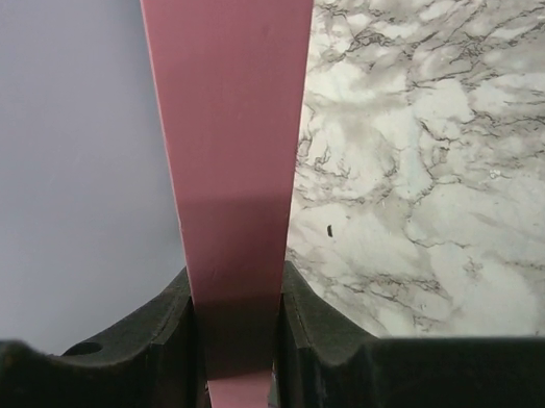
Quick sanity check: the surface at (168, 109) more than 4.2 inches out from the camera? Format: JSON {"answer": false}
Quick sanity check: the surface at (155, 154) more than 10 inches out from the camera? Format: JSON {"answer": true}
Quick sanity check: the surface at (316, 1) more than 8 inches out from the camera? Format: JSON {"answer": true}
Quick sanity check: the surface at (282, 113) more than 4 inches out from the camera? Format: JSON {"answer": false}
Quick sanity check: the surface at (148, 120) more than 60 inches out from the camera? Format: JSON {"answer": false}
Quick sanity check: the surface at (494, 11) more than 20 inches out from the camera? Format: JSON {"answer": false}
